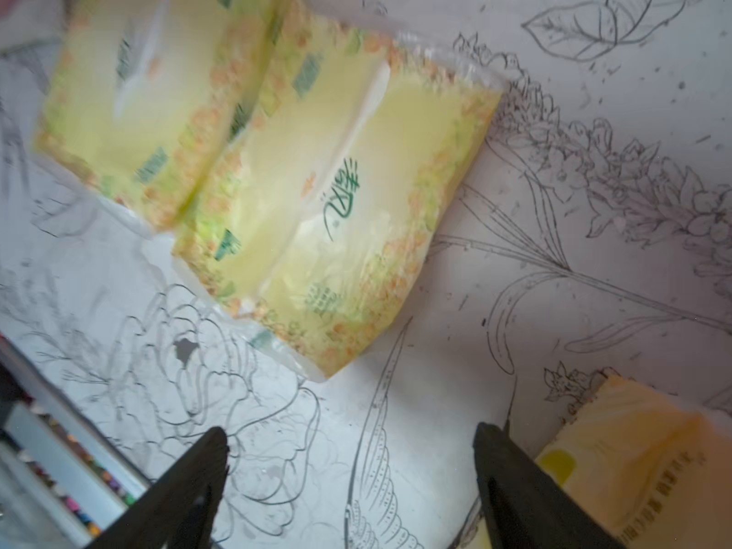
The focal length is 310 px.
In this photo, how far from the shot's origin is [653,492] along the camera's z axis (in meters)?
0.106

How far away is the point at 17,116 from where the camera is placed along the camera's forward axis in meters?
0.200

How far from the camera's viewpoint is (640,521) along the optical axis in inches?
4.18

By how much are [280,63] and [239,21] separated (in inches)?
1.00

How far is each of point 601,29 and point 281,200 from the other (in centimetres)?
16.4

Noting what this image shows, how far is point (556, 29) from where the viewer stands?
0.148 m

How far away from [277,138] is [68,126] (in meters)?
0.108

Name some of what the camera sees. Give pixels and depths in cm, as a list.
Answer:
- pale yellow packs (338,200): 12.7 cm
- base rail (62,456): 18.7 cm

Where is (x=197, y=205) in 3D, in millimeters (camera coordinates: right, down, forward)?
(-78, -30, 139)

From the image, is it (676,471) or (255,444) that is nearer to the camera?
(676,471)

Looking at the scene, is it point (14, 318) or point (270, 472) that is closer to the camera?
point (270, 472)

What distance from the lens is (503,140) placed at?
0.151 meters

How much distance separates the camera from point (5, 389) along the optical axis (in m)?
0.189

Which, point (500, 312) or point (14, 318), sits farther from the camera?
point (14, 318)

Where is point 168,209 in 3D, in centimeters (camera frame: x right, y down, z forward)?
(-8.9, -2.7, 13.3)

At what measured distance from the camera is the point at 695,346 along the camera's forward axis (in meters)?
0.137

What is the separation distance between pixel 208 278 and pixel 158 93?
8.3 cm

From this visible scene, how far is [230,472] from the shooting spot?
0.170 m
